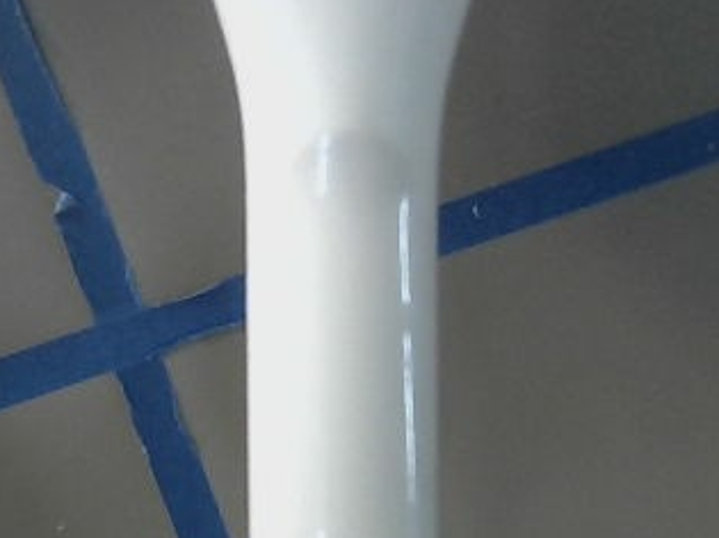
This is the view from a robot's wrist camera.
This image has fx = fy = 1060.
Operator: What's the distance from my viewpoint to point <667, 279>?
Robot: ~218 mm.
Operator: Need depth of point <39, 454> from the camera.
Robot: ~202 mm.
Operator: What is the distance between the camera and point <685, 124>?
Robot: ~212 mm.
